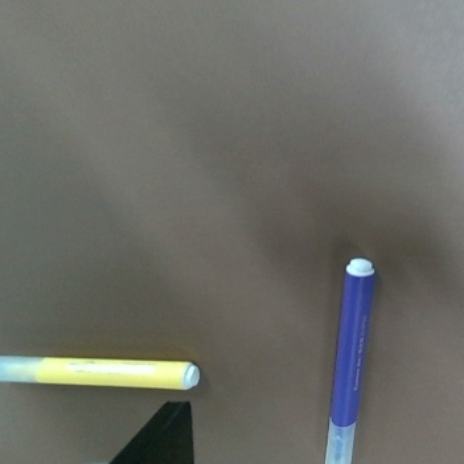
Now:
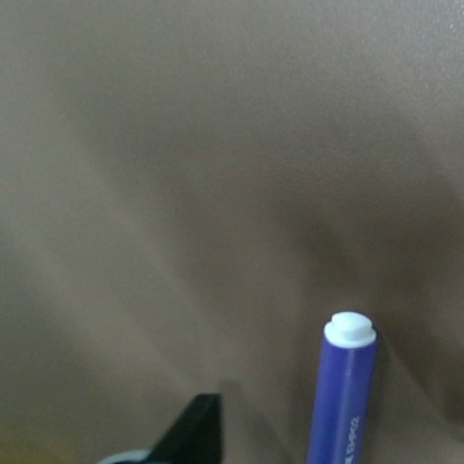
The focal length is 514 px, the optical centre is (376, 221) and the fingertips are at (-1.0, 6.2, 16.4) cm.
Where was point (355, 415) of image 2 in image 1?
[364, 314]
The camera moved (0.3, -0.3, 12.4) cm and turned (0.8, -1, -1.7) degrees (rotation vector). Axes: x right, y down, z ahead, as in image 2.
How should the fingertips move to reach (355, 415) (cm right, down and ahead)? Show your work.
Same point in image 1: (364, 314)
Lens distortion: small
Corrected for the turn = (364, 314) rotated by (-0.8, 1, 1.7) degrees = (370, 321)
Disparity in y = 321 - 415 = -94 px
Pixels from centre = 321 - 221 = 100 px
Depth = (focal length * move down - pixels from centre * move ahead) / disparity = (514 * (-0.3) - 100 * 12.4) / (-94) = (-154.2 - 1240) / (-94) = -1394.2 / (-94) = 14.8 cm
Right of the camera = (x - centre x) * depth / focal length = (355 - 376) * 14.8 / 514 = -0.6 cm
Down from the camera = (y - centre y) * depth / focal length = (415 - 221) * 14.8 / 514 = 5.6 cm
From the fingertips = (right, down, depth) - fingertips = (-0.6, 5.6, 14.8) - (-1.0, 6.2, 16.4) = (0.4, -0.6, -1.6) cm
Between the fingers? yes
